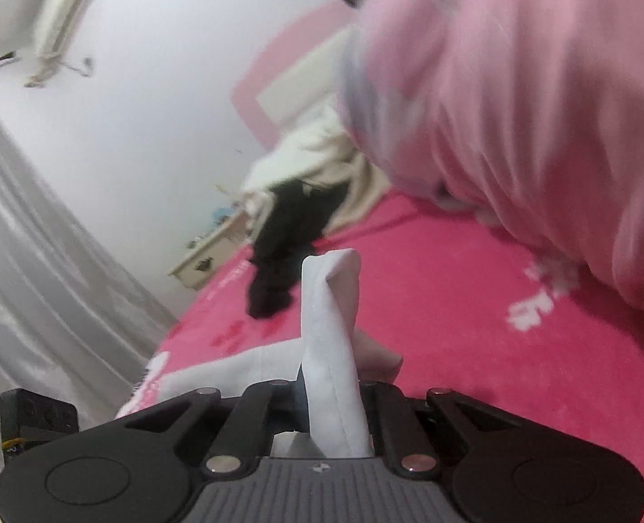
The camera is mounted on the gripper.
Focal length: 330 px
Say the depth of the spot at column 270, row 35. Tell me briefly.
The camera sees the spot at column 270, row 35 at a depth of 1154mm.
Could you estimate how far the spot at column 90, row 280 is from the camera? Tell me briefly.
The camera sees the spot at column 90, row 280 at a depth of 1315mm.
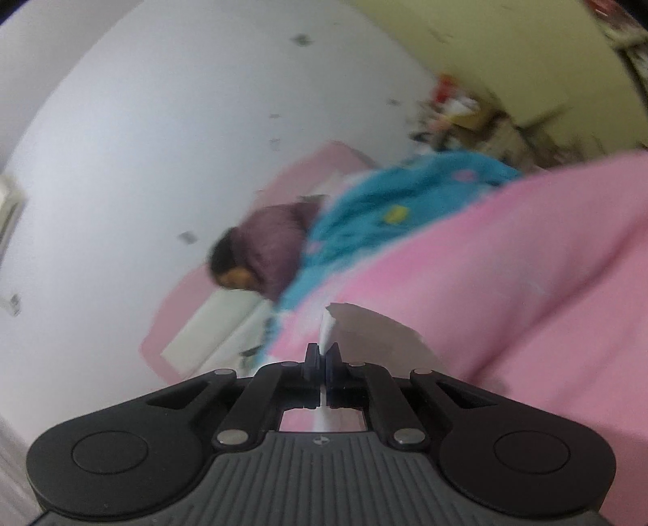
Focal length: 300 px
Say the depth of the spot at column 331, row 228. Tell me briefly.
The camera sees the spot at column 331, row 228 at a depth of 659mm.
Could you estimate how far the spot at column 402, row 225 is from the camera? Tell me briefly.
The camera sees the spot at column 402, row 225 at a depth of 610mm.
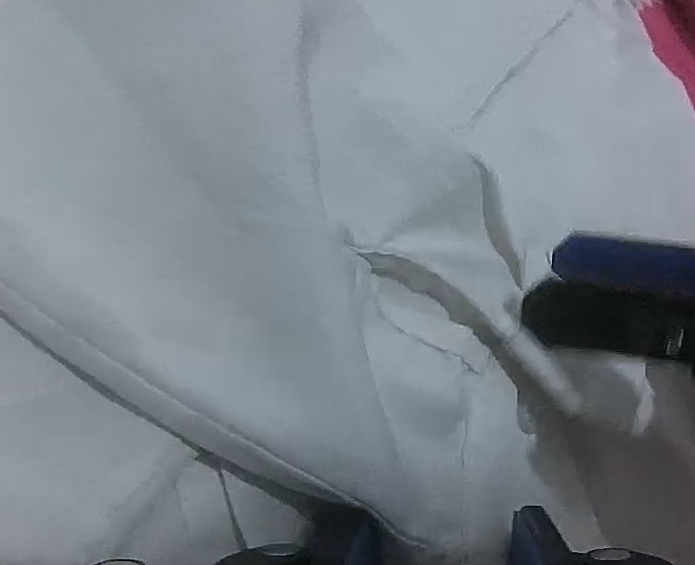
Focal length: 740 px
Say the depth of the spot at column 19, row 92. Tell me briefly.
The camera sees the spot at column 19, row 92 at a depth of 115mm.
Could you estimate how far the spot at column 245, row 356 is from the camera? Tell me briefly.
The camera sees the spot at column 245, row 356 at a depth of 123mm.
